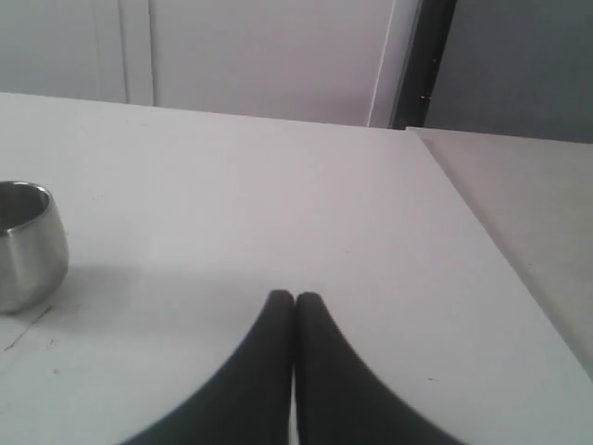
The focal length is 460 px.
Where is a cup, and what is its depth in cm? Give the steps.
Position in the image: (28, 245)
Endpoints: (34, 184), (34, 304)
Size in pixels = 304 - 184 = 120 px
True size ≈ 9.2 cm
Depth = focal length * true size / size in pixels = 460 * 9.2 / 120 = 35.3 cm
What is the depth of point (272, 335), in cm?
9.2
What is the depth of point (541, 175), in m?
0.70
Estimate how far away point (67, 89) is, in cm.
86.0
